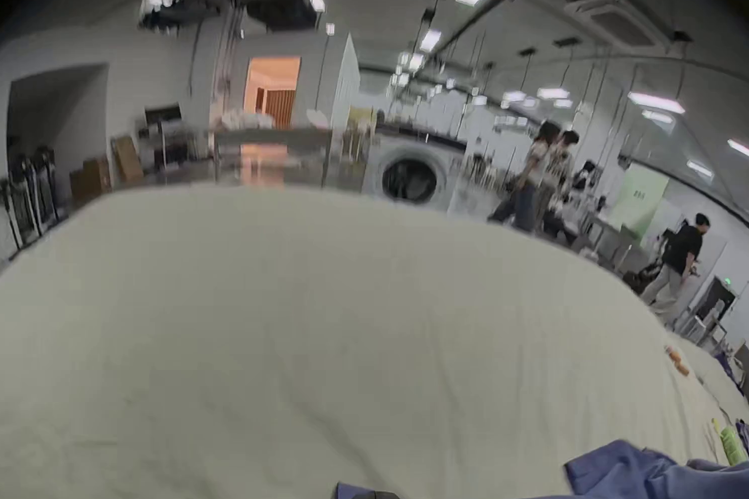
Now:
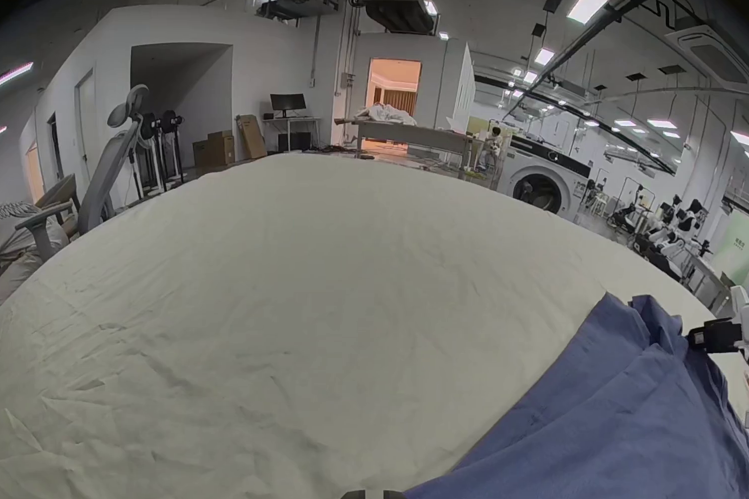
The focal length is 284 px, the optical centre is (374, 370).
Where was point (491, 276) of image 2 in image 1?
[200, 390]
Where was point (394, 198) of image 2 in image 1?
[160, 251]
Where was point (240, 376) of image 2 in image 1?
out of view
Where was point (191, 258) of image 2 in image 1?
out of view
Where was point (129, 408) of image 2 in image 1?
out of view
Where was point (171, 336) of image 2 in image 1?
out of view
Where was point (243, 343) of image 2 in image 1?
out of view
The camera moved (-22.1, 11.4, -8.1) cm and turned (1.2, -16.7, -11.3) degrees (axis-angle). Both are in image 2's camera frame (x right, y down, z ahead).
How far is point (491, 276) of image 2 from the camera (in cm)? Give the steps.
In image 1: (200, 390)
Lens distortion: too large to triangulate
Depth ≈ 31.9 cm
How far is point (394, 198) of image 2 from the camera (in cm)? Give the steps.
In image 1: (160, 251)
Lens distortion: too large to triangulate
Depth ≈ 50.0 cm
